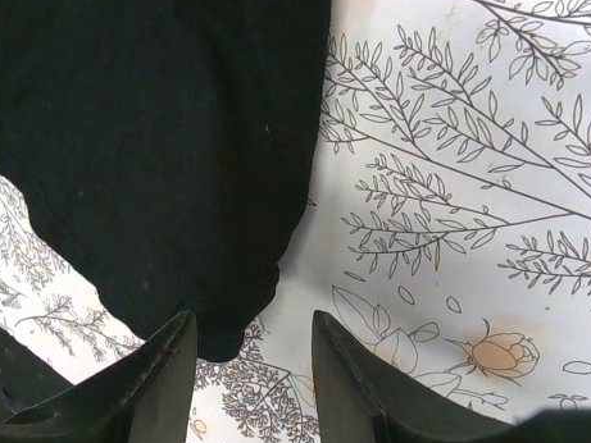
Please determine whether the point at (26, 146) is closer to the camera than the point at (168, 185). True or false?
Answer:
false
how far between the point at (68, 81) and the point at (26, 146)
Answer:
approximately 43 mm
How far back from the lens is the point at (428, 325)?
Answer:
approximately 171 mm
is the point at (292, 421) nearer to camera compared to the point at (412, 236)
True or false?
Answer:
false
